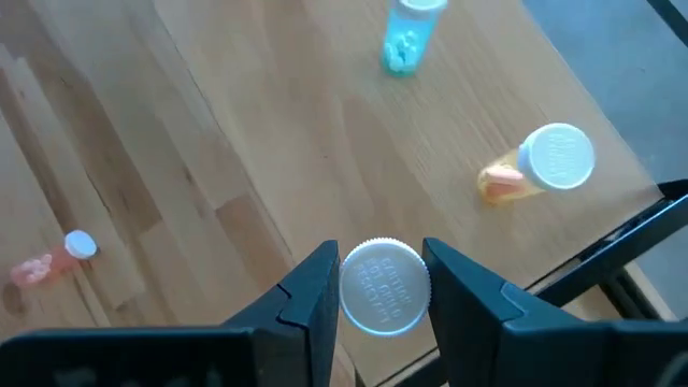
The orange bottle at (x=543, y=167) sits 0.133 m from the camera.
The white cap at (x=384, y=284) sits 0.095 m from the camera.
The spot at pixel (x=383, y=312) sits 0.095 m from the camera.
The spot at pixel (x=554, y=174) sits 0.132 m from the camera.
The spot at pixel (x=524, y=243) sits 0.189 m from the camera.
The spot at pixel (x=132, y=173) sits 0.340 m from the camera.
The spot at pixel (x=123, y=182) lies at roughly 0.339 m from the camera.
